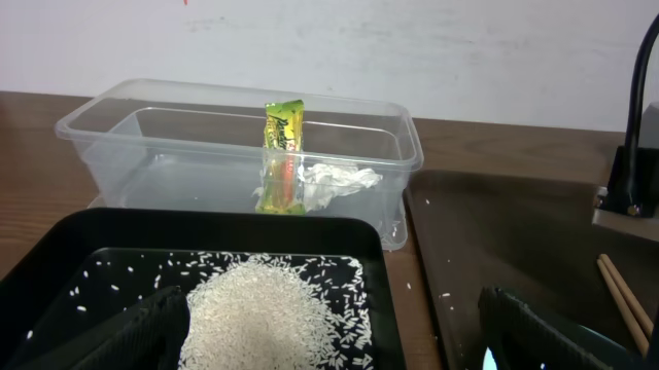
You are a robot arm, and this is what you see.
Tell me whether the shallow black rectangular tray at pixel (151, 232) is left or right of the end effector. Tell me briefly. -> Looks like left.
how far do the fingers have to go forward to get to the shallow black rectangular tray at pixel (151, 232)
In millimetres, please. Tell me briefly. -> Approx. 181 mm.
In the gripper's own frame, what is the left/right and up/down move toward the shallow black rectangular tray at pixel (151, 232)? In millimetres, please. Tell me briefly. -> Move 163 mm to the left and 99 mm down.
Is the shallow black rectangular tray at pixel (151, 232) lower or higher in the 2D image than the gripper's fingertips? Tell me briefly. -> The shallow black rectangular tray at pixel (151, 232) is higher in the 2D image.
